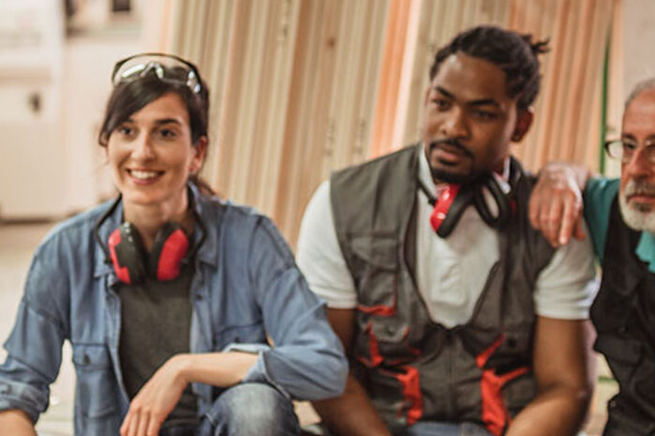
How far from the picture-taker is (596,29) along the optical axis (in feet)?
13.1

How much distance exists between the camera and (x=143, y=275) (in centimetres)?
250

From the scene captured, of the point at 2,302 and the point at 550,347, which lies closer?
the point at 550,347

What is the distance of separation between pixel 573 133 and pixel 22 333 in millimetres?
2271

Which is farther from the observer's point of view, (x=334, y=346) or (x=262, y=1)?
(x=262, y=1)

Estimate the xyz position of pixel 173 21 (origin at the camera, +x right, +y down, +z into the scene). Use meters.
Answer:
(-0.43, -0.54, 3.54)

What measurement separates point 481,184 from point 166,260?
70cm

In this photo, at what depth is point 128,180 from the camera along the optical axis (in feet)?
8.12

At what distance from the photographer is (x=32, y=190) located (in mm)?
7152

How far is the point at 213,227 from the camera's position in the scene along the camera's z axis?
8.44 feet

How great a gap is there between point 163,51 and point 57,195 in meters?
3.69

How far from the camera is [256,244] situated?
2574 millimetres

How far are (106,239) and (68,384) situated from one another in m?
1.95

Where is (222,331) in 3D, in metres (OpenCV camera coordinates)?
(-0.21, 0.23, 2.56)

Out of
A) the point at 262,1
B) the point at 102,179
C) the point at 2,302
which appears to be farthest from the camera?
the point at 102,179

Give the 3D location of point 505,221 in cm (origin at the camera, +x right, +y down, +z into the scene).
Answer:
(37, 1, 271)

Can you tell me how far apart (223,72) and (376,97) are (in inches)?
17.9

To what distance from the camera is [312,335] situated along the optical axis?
2.47 metres

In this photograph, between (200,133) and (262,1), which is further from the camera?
(262,1)

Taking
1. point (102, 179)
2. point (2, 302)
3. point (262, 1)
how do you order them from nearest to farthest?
point (262, 1), point (2, 302), point (102, 179)

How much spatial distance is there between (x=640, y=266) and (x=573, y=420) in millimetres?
336

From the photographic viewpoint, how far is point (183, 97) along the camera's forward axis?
98.6 inches

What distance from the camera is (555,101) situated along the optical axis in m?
4.12
